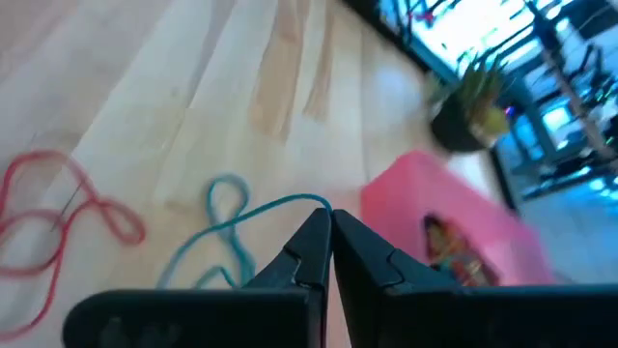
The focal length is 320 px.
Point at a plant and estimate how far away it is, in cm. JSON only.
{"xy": [477, 92], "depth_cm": 43.0}
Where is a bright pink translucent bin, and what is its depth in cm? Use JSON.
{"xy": [415, 189], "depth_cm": 25.1}
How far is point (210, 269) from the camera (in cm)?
19.1
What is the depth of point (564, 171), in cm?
295.9
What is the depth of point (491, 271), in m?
0.316
